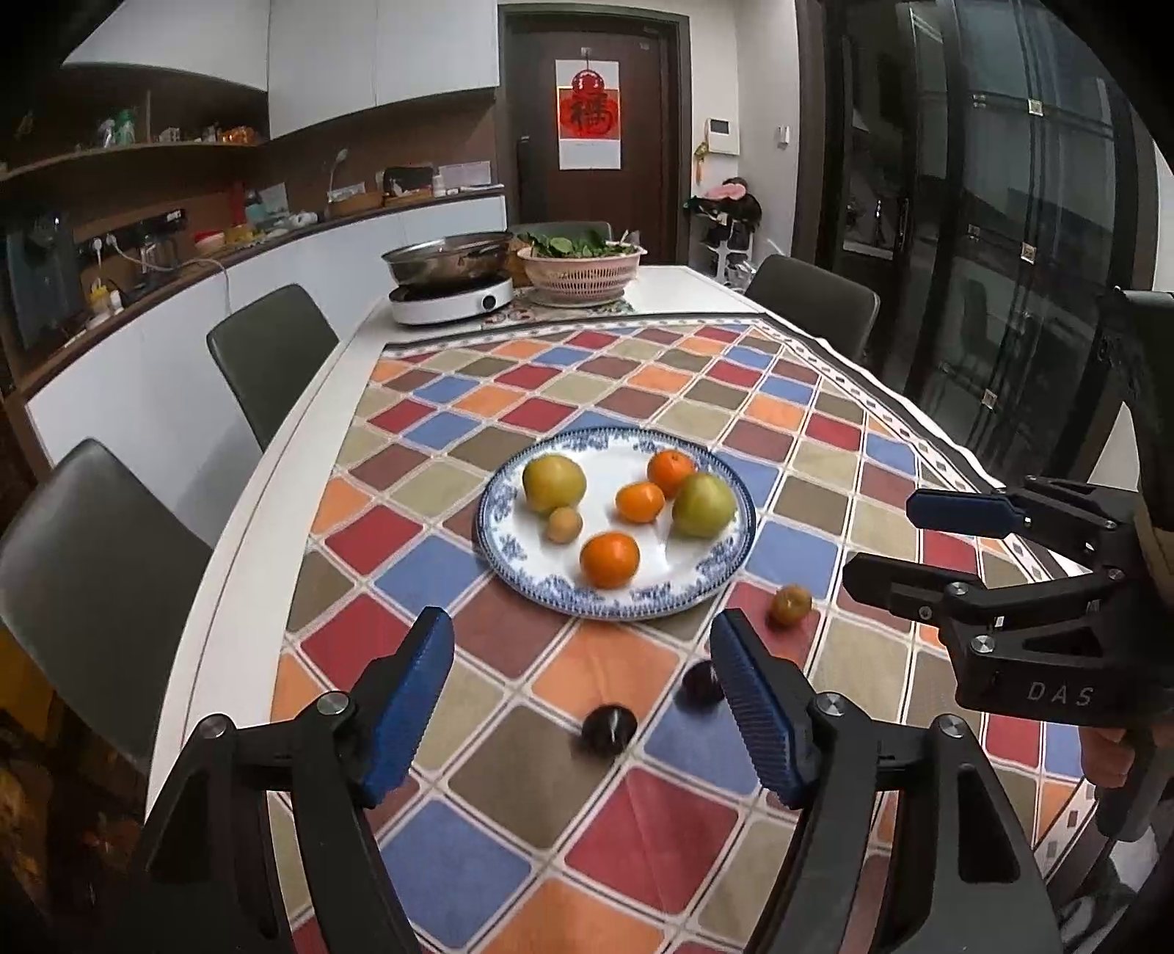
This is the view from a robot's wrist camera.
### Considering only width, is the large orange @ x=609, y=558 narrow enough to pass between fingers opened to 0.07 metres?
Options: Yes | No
Yes

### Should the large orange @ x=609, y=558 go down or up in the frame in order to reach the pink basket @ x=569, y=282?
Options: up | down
up

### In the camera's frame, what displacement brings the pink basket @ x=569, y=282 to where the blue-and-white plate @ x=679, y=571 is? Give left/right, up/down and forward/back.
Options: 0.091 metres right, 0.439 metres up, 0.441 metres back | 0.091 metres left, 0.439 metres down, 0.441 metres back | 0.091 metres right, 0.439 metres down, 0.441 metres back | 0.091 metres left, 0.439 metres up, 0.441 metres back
0.091 metres right, 0.439 metres down, 0.441 metres back

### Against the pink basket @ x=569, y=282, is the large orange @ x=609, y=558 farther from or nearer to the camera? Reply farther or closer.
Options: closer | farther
closer

